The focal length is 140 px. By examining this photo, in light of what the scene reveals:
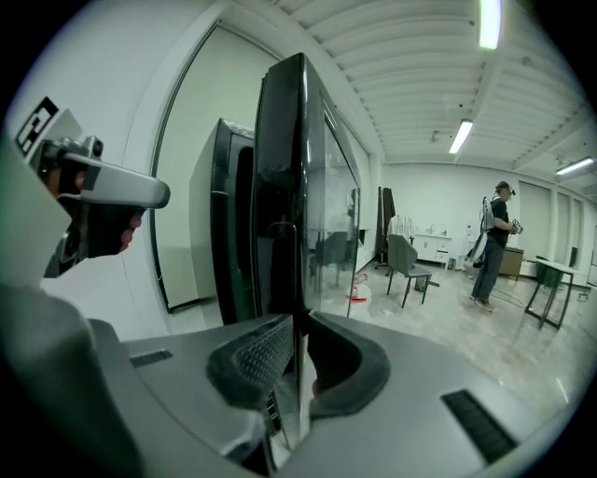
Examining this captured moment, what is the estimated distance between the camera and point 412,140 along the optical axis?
229.6 cm

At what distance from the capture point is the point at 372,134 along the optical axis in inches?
90.08

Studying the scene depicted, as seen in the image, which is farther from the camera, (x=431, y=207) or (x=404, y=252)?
(x=431, y=207)

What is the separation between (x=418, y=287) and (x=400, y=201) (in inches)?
103.43

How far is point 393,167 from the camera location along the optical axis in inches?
131.68

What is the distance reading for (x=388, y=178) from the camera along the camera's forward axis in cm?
346.6

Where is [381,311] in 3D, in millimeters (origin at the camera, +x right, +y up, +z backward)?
(872, -766, -1320)

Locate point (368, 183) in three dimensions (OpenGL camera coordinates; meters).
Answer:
(1.578, 1.353, -2.998)

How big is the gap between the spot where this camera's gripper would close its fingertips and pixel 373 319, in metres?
1.498

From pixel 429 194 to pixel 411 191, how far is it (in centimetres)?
48.1

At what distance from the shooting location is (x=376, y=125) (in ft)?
7.017

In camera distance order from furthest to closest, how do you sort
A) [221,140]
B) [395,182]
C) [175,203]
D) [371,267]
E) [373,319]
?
[395,182] > [371,267] > [373,319] > [175,203] > [221,140]

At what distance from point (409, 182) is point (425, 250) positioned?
1.865m

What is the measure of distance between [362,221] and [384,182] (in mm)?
1850

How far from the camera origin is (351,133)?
204.6cm

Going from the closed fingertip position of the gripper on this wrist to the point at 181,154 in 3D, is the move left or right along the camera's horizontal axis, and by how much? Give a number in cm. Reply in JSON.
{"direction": "left", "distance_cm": 60.8}

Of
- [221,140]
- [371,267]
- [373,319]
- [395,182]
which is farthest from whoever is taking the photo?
[395,182]

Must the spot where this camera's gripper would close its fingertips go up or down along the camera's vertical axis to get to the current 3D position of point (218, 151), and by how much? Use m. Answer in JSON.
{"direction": "up", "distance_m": 0.171}

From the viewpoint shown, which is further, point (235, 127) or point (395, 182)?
point (395, 182)

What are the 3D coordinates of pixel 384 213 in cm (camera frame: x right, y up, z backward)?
(192.9, 64.3, -297.2)

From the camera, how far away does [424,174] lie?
2830 mm

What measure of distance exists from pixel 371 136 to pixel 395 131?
56.8cm

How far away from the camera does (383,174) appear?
3.521m

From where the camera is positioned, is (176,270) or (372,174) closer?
(176,270)

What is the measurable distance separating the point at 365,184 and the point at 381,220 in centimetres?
93.0

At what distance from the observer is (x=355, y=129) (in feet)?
6.594

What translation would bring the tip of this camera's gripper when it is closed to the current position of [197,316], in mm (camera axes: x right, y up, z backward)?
(-608, -389, -553)
